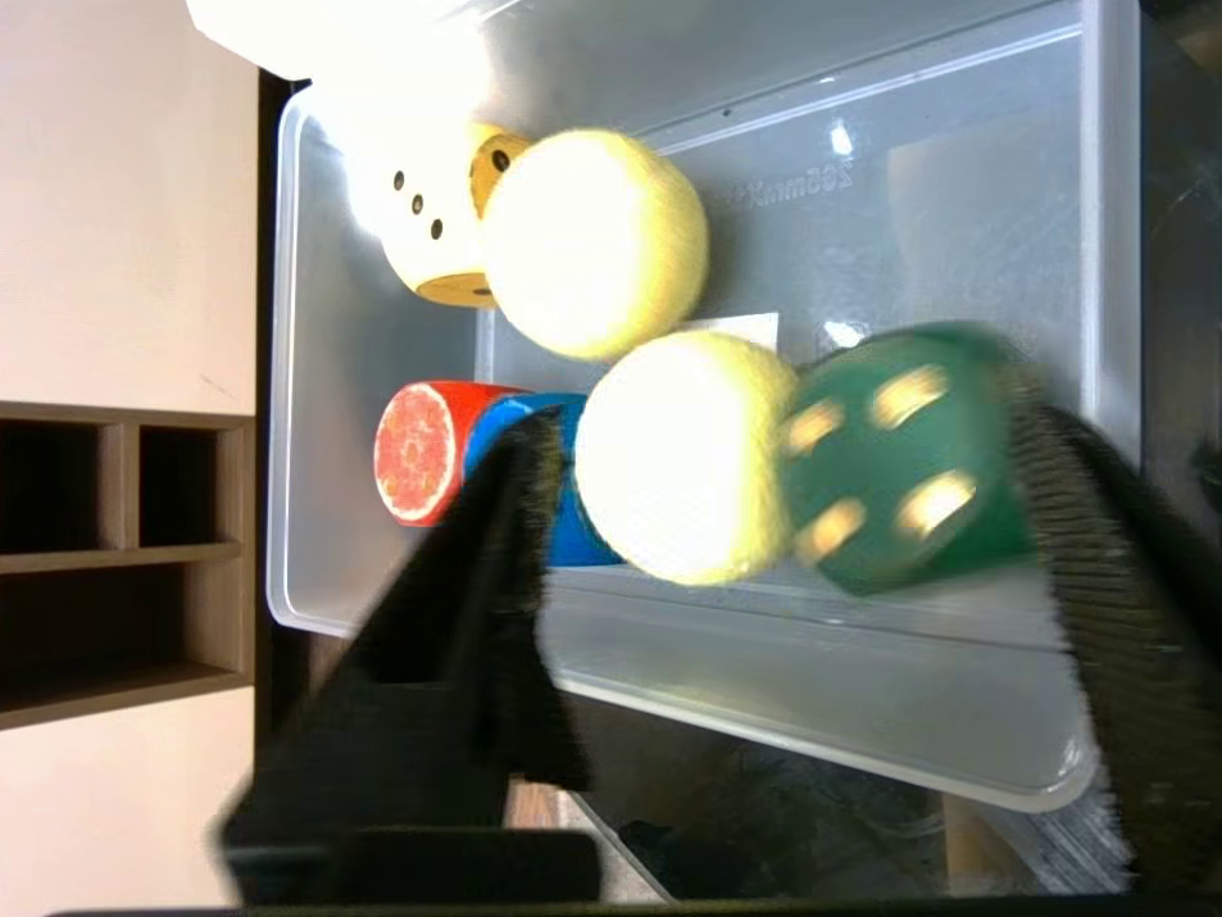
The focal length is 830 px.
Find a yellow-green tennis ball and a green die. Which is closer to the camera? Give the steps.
Yellow-green tennis ball: pixel (591, 226), depth: about 21.3 cm
Green die: pixel (894, 450), depth: about 16.1 cm
Depths: 16.1 < 21.3
Closer: green die
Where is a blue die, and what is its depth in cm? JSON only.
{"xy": [581, 549], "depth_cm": 23.2}
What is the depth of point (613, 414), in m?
0.200
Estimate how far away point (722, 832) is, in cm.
25.1
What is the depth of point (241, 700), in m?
1.077
